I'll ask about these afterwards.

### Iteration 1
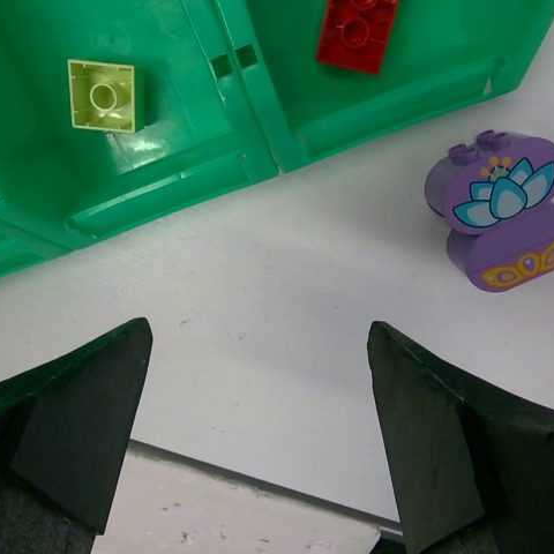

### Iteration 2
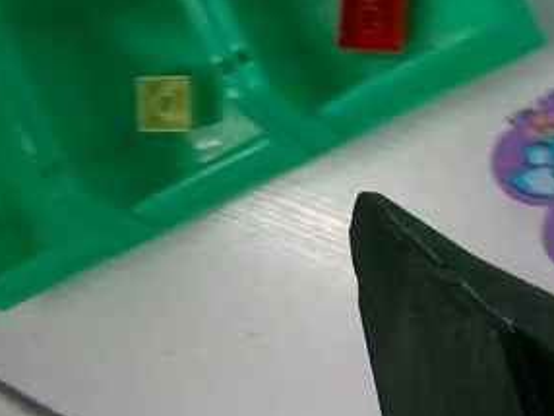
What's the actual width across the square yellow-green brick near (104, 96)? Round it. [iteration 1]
It's about 3 centimetres across.
